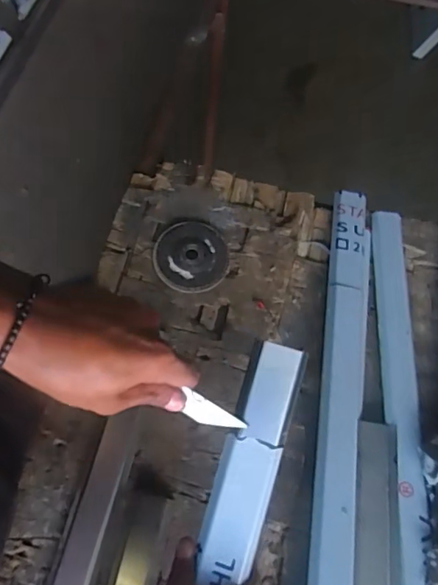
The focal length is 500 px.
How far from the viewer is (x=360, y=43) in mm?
1890

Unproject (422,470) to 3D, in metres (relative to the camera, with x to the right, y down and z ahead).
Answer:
(0.203, 0.178, 0.532)

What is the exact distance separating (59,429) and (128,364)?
0.882ft

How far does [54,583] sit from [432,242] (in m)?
0.584

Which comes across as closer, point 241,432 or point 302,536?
point 241,432

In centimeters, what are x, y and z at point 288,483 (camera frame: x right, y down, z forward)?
(7.1, 19.7, 54.0)

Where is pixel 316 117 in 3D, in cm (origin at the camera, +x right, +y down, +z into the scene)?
(41.5, -75.1, 213.3)

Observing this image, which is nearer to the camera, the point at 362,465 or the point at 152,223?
the point at 362,465

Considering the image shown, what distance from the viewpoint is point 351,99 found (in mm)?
2080

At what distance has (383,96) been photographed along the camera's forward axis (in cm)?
206.1

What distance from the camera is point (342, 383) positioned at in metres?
0.569

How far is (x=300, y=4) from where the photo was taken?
5.772 feet

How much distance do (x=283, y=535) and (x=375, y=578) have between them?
0.091 meters

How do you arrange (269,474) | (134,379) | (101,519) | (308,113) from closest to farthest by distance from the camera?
(134,379) → (269,474) → (101,519) → (308,113)

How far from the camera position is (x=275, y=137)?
2.089m

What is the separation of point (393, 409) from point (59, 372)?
400mm

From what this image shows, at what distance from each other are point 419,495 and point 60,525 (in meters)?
0.360

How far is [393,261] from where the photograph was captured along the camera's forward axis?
657mm

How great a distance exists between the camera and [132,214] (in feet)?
2.136

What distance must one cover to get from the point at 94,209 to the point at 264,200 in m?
1.160

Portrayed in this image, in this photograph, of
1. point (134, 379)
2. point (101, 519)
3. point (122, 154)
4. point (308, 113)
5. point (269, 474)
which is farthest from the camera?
point (308, 113)

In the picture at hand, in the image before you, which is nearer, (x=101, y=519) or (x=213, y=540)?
(x=213, y=540)

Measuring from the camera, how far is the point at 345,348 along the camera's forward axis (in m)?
0.586
